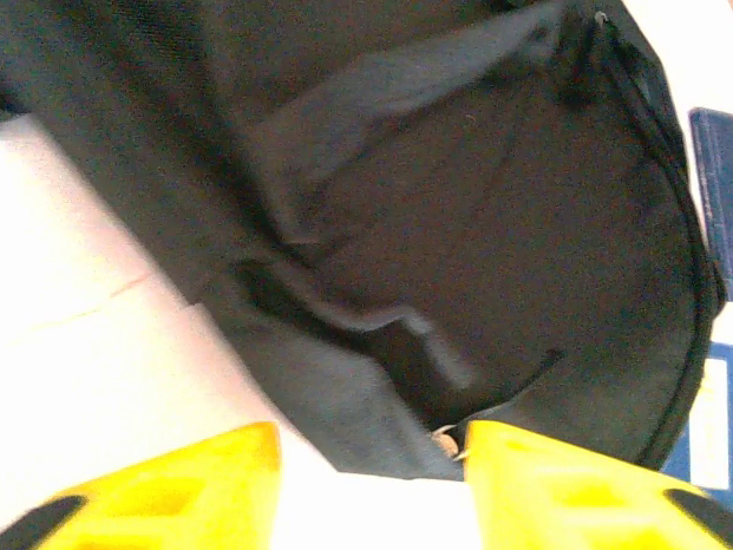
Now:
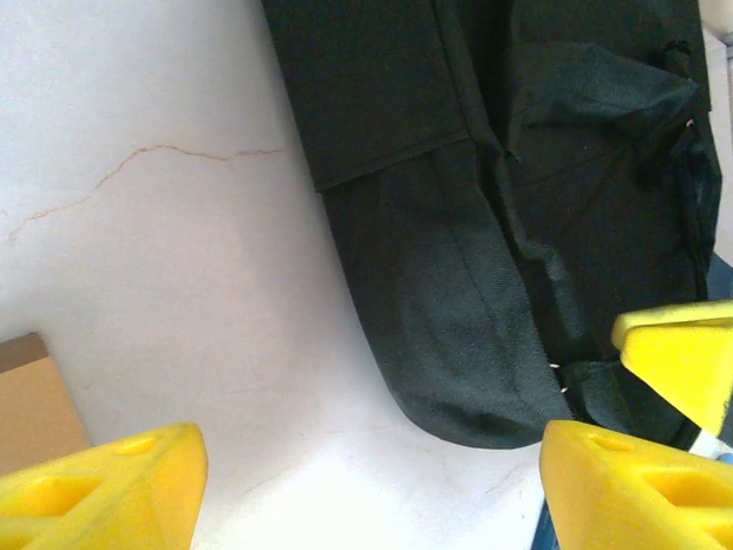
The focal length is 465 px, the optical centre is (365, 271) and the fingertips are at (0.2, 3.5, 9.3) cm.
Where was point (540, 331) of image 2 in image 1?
[411, 402]
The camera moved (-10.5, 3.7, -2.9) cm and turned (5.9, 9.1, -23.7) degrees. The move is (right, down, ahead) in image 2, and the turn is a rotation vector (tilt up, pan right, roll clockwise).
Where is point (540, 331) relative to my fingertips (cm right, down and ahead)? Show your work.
Match in image 1: (411, 402)
Lens distortion: small
With the camera's turn undone = (411, 402) rotated by (-5.9, -9.1, 23.7) degrees = (270, 448)
Shift in x = 270 - 540 = -270 px
Pixels from centre = 270 - 365 = -95 px
Depth = (focal length * move right - pixels from centre * move ahead) / shift = (465 * (-10.5) - (-95) * (-2.9)) / (-270) = (-4882.5 - 275.5) / (-270) = -5158 / (-270) = 19.1 cm
Right of the camera = (x - centre x) * depth / focal length = (540 - 365) * 19.1 / 465 = 7.2 cm
Down from the camera = (y - centre y) * depth / focal length = (331 - 271) * 19.1 / 465 = 2.5 cm
From the fingertips = (right, down, depth) - fingertips = (7.2, 2.5, 19.1) - (0.2, 3.5, 9.3) = (7.0, -1.0, 9.8) cm
Between the fingers? no
